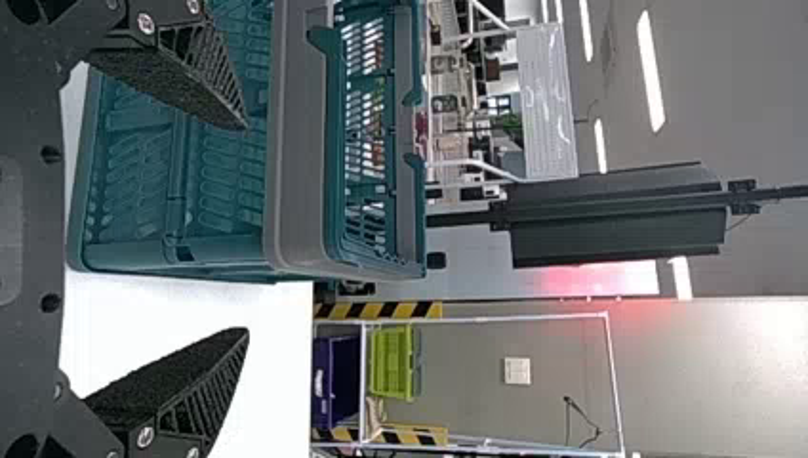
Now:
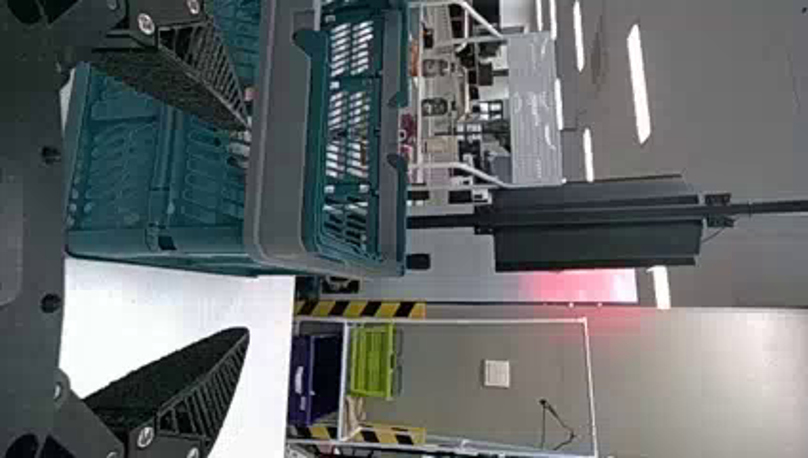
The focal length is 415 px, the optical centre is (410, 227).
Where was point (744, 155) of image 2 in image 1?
[765, 139]
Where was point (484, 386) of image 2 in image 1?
[505, 384]
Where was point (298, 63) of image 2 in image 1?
[313, 62]
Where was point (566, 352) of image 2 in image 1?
[588, 347]
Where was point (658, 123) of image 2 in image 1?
[672, 112]
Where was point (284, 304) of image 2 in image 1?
[302, 308]
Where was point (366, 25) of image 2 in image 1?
[376, 23]
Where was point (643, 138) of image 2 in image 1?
[656, 127]
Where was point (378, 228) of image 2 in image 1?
[396, 229]
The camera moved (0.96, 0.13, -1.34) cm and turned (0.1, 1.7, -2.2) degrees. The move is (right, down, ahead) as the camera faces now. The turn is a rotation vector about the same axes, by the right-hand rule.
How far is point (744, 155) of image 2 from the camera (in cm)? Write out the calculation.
Match in image 1: (765, 139)
Lens distortion: small
Without the rotation = (765, 139) rotated by (-0.1, -1.7, 2.2) degrees = (747, 155)
Disparity in x = 747 - 744 = 3 px, too small to triangulate
Depth ≈ 249.1 cm
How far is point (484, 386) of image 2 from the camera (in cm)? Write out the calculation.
Match in image 1: (505, 384)
Lens distortion: small
Without the rotation = (505, 384) rotated by (-0.1, -1.7, 2.2) degrees = (486, 387)
Disparity in x = 486 - 484 = 2 px, too small to triangulate
Depth ≈ 210.9 cm
